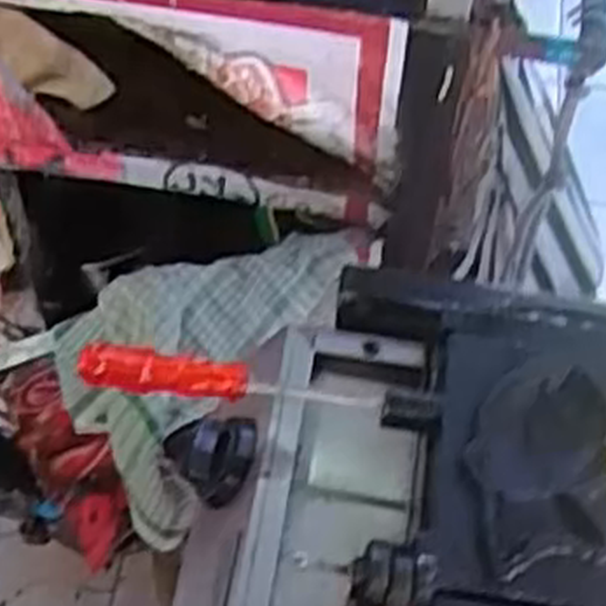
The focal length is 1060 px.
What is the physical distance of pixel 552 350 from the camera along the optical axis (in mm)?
597

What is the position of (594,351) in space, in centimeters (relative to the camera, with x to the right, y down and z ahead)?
(16.6, 2.8, 59.8)

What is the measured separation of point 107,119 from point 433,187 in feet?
0.975

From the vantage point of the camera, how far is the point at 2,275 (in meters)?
1.025

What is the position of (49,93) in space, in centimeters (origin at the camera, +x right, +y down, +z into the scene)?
(-20.9, -17.2, 90.8)

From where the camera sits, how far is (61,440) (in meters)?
0.911

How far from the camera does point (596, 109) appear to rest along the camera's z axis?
1.883m

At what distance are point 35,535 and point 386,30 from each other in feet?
1.929

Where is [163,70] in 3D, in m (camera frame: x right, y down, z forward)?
(-0.112, -0.185, 0.881)

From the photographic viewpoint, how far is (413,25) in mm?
741

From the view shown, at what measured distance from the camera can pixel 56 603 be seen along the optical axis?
138.9cm

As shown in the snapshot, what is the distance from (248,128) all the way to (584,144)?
3.395 ft

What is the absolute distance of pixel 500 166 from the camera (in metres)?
1.166

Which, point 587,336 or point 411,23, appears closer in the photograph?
point 587,336

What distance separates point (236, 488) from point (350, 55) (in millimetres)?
319

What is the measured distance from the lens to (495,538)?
0.528m

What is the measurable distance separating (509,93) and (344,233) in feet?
0.972

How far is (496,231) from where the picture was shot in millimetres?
1255

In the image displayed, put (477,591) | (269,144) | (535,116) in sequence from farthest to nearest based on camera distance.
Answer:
1. (535,116)
2. (269,144)
3. (477,591)

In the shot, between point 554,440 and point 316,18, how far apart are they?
0.347 meters

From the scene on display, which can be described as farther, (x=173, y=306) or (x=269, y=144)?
(x=269, y=144)

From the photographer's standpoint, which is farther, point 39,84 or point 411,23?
point 39,84

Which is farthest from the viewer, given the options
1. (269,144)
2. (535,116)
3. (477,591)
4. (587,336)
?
(535,116)
